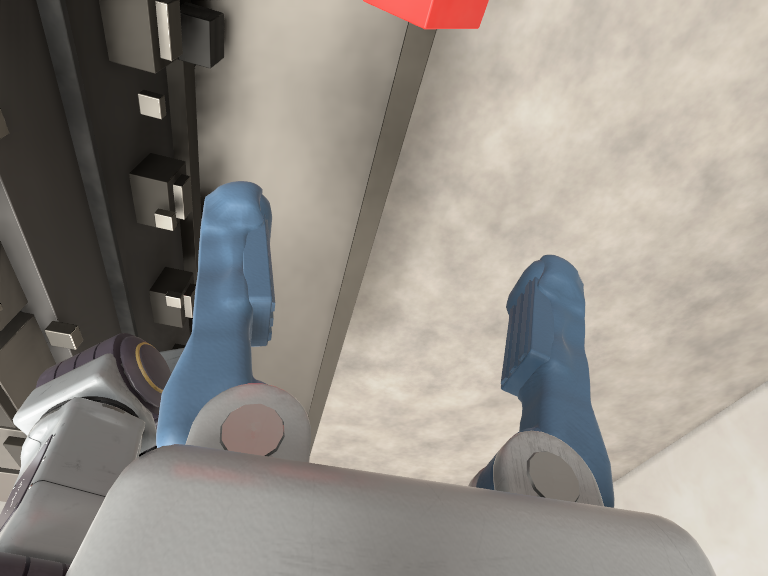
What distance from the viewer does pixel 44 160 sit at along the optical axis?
0.513m

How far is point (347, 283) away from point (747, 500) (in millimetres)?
3072

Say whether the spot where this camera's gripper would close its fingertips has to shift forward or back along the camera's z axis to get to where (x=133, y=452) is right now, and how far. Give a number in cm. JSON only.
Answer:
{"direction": "forward", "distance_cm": 19.8}

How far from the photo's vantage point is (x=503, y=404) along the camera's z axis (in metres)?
2.897

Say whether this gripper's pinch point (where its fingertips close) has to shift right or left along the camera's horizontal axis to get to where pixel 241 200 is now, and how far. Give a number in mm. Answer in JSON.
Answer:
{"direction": "left", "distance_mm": 39}

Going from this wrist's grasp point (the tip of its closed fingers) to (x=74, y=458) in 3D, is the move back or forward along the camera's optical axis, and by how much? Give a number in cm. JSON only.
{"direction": "forward", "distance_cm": 15.8}

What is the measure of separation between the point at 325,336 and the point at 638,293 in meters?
1.752

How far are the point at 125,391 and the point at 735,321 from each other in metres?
2.872

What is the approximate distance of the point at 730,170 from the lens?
5.571ft

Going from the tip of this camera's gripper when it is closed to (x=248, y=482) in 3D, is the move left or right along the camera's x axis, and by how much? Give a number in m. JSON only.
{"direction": "left", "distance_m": 0.019}

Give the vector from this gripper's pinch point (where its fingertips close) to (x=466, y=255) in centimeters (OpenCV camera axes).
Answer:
(39.9, -14.8, 191.6)

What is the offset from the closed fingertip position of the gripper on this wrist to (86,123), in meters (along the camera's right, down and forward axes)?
(-0.389, -0.202, 0.417)

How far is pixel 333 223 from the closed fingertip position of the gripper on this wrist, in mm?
887

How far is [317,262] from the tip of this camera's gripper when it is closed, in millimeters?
966

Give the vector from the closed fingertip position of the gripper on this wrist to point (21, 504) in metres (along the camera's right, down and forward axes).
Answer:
(-0.211, 0.135, 0.114)

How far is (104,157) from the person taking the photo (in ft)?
1.972

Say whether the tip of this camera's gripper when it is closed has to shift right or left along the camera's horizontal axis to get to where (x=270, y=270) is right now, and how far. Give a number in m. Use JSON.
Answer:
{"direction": "left", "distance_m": 0.030}

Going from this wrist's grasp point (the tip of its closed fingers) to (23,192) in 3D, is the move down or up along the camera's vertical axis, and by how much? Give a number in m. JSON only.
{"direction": "up", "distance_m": 0.101}

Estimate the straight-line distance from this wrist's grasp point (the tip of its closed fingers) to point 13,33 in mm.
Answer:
555

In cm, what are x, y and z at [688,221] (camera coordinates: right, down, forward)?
(136.4, -29.8, 186.5)
